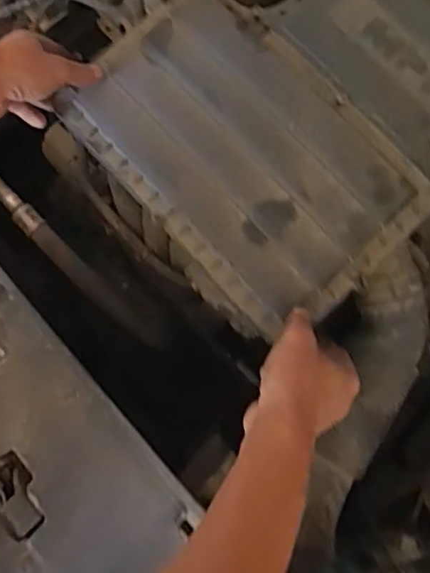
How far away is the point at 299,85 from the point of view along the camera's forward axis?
0.546 metres

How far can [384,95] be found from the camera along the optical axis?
21.54 inches

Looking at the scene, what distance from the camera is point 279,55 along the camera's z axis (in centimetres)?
55.1

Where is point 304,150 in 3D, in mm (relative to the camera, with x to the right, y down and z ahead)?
(85, -130, 541)

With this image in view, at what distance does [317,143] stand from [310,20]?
0.439ft

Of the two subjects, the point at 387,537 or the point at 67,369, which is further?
the point at 387,537

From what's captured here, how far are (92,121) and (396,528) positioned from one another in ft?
1.653

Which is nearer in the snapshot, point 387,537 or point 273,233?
point 273,233

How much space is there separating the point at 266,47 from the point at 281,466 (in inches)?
15.45

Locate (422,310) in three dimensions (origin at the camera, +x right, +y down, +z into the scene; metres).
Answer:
(0.204, 0.021, 0.595)

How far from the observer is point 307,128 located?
54.2 cm

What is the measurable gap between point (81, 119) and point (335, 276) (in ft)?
0.969

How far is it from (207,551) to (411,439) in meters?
0.504

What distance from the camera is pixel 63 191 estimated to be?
0.982m

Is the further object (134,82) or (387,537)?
(387,537)

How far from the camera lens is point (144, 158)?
1.815ft

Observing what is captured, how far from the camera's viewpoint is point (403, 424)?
819mm

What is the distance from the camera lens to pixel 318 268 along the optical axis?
1.793ft

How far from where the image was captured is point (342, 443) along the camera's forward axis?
0.584 m

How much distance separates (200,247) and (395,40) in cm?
27.6

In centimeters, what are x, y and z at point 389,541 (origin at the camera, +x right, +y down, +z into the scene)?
(16.5, 24.0, 60.8)
